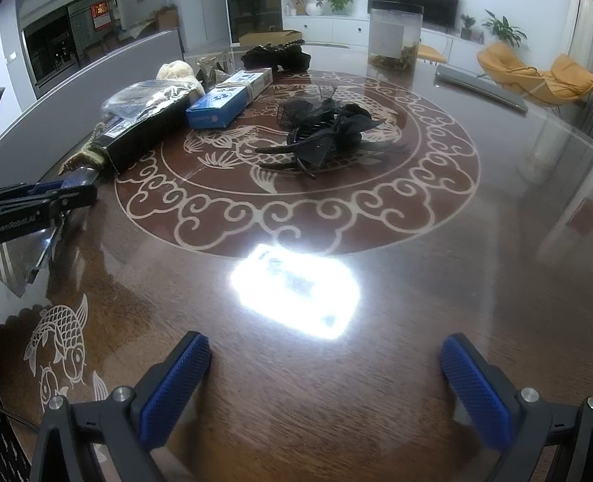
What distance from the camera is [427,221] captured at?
0.158 meters

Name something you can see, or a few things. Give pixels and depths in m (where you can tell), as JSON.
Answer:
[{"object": "clear jar", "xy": [393, 36]}, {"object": "black lace hair ornament", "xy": [328, 128]}, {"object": "round brown table", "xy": [409, 307], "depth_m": 0.124}]

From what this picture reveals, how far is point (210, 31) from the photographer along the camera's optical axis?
3.046 metres

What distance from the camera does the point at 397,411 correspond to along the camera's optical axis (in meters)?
0.094

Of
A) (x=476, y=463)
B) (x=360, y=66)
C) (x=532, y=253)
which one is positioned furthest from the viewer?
(x=360, y=66)

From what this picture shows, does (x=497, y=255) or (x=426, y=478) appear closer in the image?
(x=426, y=478)

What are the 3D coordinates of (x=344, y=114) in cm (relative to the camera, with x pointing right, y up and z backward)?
(3.4, 9.5, -18.8)

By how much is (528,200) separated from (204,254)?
0.815 feet

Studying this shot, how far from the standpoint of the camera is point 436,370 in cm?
10.3

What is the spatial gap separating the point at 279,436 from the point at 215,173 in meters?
0.181

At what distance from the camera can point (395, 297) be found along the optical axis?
5.05 inches

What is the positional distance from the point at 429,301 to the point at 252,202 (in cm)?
12.3

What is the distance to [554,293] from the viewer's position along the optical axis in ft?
0.375

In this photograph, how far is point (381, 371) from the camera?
0.106m

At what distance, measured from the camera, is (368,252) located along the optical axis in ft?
0.481

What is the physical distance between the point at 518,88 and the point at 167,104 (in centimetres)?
198.2

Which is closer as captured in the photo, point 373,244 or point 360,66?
point 373,244

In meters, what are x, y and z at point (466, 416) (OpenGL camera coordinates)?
(0.074, -0.078, -0.086)
